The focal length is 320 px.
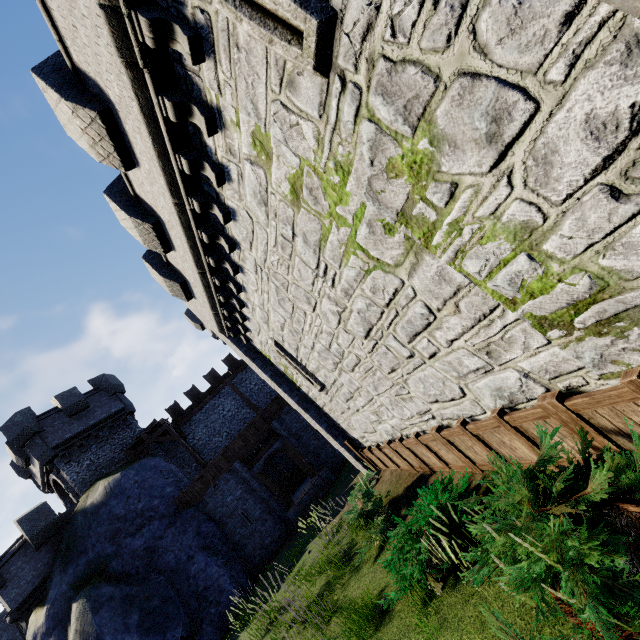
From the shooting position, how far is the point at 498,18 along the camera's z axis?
2.12m

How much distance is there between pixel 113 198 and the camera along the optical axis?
8.79 metres

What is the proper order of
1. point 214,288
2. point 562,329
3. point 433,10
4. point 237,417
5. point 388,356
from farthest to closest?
point 237,417 → point 214,288 → point 388,356 → point 562,329 → point 433,10

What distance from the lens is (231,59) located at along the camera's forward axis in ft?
12.8

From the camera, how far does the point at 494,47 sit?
87.6 inches

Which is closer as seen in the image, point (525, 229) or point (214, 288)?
point (525, 229)

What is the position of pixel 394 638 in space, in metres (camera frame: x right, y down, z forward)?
(1.15, 4.91, 4.93)

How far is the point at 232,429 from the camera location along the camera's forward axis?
25.9 m

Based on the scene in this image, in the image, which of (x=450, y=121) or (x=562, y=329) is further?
(x=562, y=329)

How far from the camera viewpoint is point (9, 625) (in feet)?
74.5

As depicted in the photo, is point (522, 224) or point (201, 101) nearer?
point (522, 224)

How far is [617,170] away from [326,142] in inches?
107

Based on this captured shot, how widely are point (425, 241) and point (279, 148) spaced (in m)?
2.40

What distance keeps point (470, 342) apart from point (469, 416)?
1.95 m

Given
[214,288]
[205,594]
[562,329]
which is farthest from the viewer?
[205,594]

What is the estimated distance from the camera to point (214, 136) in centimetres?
527

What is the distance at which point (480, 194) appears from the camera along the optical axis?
9.68ft

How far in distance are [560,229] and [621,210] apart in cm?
40

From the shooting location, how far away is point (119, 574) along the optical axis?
49.8 feet

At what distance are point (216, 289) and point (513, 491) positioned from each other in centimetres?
900

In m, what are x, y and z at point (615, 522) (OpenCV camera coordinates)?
(2.37, 1.63, 2.57)

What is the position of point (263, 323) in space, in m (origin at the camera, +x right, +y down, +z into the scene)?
(-1.81, 0.11, 10.27)

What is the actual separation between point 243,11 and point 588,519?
18.8 feet
